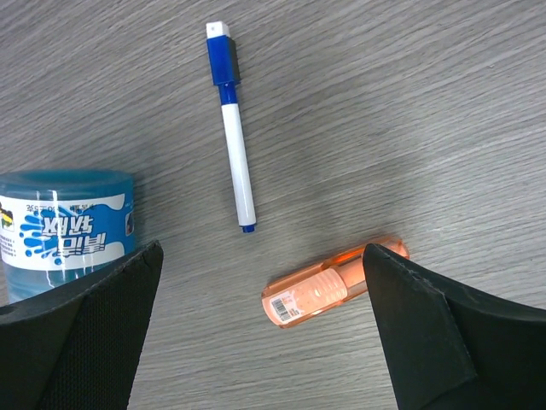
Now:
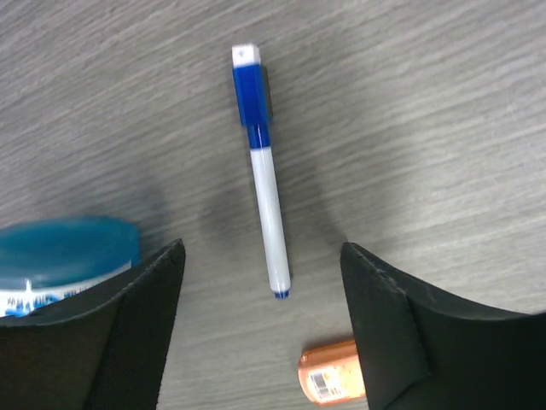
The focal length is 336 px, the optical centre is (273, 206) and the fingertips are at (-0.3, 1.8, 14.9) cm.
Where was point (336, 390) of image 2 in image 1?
[294, 311]
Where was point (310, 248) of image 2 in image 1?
[272, 190]
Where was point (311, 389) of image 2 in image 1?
[274, 314]
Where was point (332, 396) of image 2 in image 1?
[292, 317]
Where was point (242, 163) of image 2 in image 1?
[217, 120]
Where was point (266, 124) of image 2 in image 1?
[233, 85]
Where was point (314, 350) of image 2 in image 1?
[276, 281]
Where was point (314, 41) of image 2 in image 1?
[270, 20]
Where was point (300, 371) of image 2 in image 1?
[264, 300]
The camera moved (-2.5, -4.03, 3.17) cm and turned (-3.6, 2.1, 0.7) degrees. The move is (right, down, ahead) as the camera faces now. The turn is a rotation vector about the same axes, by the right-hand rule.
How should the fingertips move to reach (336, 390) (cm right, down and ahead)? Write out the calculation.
In image 1: (294, 311)
Lens distortion: small
With the camera's turn undone = (294, 311) rotated by (3.6, -2.1, -0.7) degrees = (283, 288)
Shift in y = 288 - 390 = -102 px
Pixels from centre = 288 - 206 = 82 px
Depth = (focal length * move down - pixels from centre * move ahead) / shift = (336 * (-4.03) - 82 * 3.17) / (-102) = (-1354.08 - 259.94) / (-102) = -1614.02 / (-102) = 15.8 cm
Right of the camera = (x - centre x) * depth / focal length = (336 - 273) * 15.8 / 336 = 3.0 cm
Down from the camera = (y - centre y) * depth / focal length = (390 - 206) * 15.8 / 336 = 8.7 cm
From the fingertips = (right, down, depth) - fingertips = (3.0, 8.7, 15.8) - (-0.3, 1.8, 14.9) = (3.3, 6.9, 0.9) cm
If I closed now, would that point be between the fingertips? no
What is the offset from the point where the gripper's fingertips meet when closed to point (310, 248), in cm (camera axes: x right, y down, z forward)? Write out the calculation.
In image 1: (272, 190)
Lens distortion: small
With the camera's turn undone = (272, 190) rotated by (3.6, -2.1, -0.7) degrees = (259, 169)
Shift in y = 169 - 248 = -79 px
Pixels from centre = 169 - 206 = -37 px
Depth = (focal length * move down - pixels from centre * move ahead) / shift = (336 * (-4.03) - (-37) * 3.17) / (-79) = (-1354.08 - (-117.29)) / (-79) = -1236.79 / (-79) = 15.7 cm
Right of the camera = (x - centre x) * depth / focal length = (310 - 273) * 15.7 / 336 = 1.7 cm
Down from the camera = (y - centre y) * depth / focal length = (248 - 206) * 15.7 / 336 = 2.0 cm
From the fingertips = (right, down, depth) - fingertips = (1.7, 2.0, 15.7) - (-0.3, 1.8, 14.9) = (2.0, 0.2, 0.8) cm
If I closed now, would that point be between the fingertips? maybe
